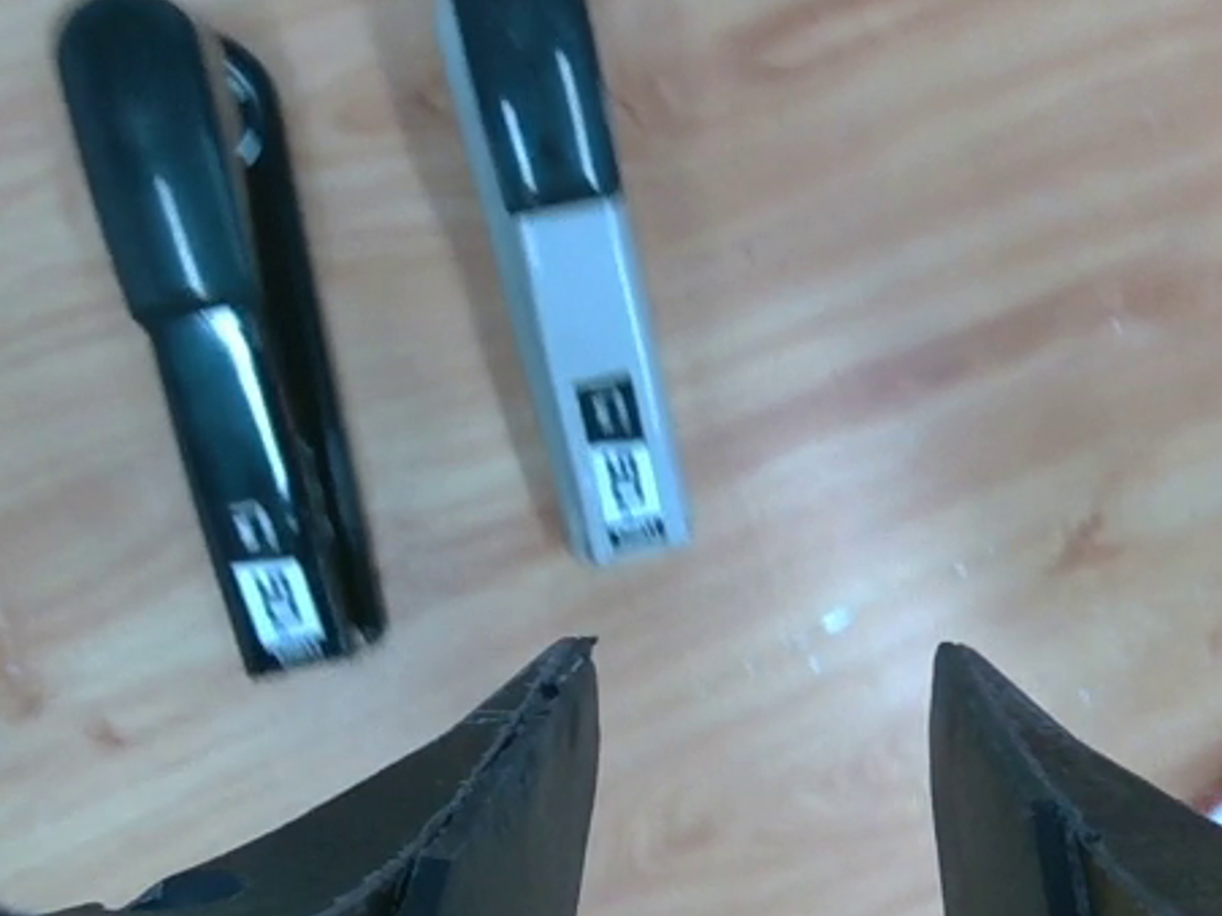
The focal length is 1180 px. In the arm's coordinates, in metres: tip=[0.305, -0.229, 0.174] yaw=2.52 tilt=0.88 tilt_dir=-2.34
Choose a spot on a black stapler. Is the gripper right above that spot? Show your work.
Black stapler: pixel (172, 96)
Spot straight below the gripper: (651, 576)
Gap right in the image ≈ -0.099 m
Gap up in the image ≈ 0.097 m
Image right, in the arm's axes = (cos(yaw), sin(yaw)) = (cos(2.52), sin(2.52)) = (-0.813, 0.582)
Image up, in the arm's axes = (-sin(yaw), cos(yaw)) = (-0.582, -0.813)
Move = gap right × image right + gap up × image up = -0.099 × (-0.813, 0.582) + 0.097 × (-0.582, -0.813) = (0.024, -0.136) m
New position = tip + move = (0.305, -0.229) + (0.024, -0.136) = (0.329, -0.365) m
Distance to move = √(0.024² + (-0.136)²) = 0.138 m
Lined up (within 0.02 m)? 0.138 ≥ 0.02, so no
